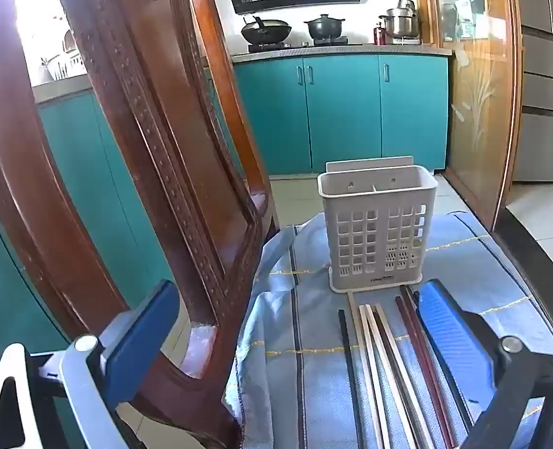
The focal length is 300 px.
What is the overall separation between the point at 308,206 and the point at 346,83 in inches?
28.23

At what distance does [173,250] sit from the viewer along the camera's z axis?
0.791ft

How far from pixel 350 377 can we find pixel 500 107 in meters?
1.216

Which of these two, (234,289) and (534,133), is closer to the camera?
(234,289)

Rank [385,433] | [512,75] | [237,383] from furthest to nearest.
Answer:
[512,75]
[237,383]
[385,433]

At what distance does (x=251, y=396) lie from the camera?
0.260m

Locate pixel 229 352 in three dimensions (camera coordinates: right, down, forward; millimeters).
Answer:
(-45, 121, 260)

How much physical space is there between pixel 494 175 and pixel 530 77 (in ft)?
2.561

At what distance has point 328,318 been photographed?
1.182ft

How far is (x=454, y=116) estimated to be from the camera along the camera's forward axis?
1.415m

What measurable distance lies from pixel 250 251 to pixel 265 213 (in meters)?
0.096

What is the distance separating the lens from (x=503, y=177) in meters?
0.953

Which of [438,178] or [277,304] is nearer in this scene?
[277,304]

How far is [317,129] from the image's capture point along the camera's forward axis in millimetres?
1631

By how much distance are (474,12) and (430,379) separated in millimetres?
1533

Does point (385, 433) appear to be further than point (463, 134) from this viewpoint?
No

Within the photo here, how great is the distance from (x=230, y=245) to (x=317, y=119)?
143.9 cm

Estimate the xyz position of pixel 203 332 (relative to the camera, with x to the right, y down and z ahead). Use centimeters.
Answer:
(-6.8, 9.9, 25.3)

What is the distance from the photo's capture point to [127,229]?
75.2cm

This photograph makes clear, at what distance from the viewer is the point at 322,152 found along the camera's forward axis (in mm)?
1702

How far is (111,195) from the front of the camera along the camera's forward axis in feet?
2.262

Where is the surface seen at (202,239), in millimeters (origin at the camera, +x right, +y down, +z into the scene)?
(-69, 14, 271)

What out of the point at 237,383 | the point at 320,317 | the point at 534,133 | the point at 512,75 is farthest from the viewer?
the point at 534,133
